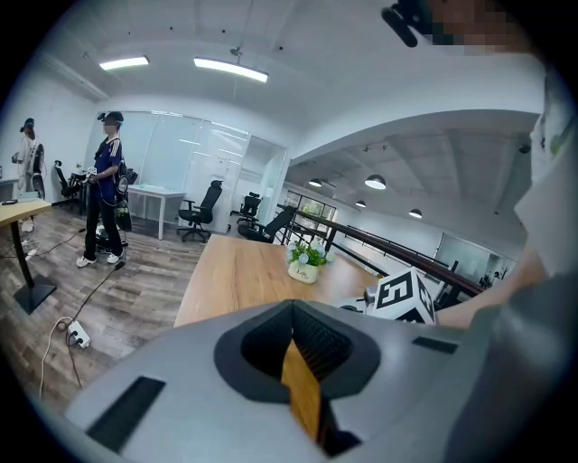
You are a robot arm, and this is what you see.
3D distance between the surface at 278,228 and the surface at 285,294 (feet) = 6.1
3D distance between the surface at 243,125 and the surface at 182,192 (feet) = 6.4
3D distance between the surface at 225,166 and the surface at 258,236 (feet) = 6.0
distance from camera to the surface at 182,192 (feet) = 7.9
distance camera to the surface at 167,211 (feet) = 7.7
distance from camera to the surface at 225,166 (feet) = 8.7
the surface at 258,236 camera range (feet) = 6.9
